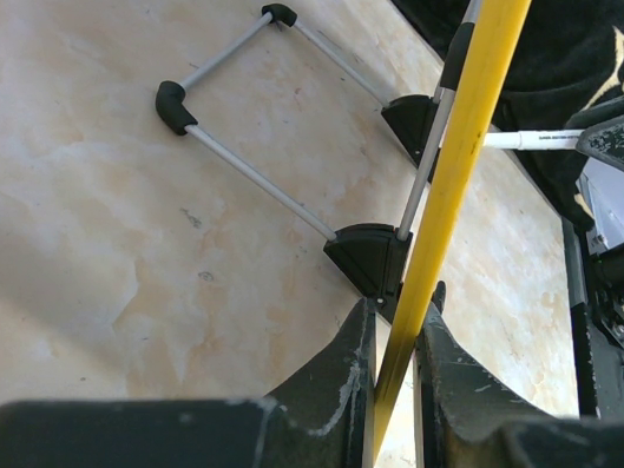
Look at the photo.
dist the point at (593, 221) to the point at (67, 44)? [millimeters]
613
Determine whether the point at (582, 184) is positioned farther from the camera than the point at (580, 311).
Yes
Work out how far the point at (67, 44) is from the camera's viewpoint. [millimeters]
216
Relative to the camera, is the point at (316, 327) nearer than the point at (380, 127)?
Yes
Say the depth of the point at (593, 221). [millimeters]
617
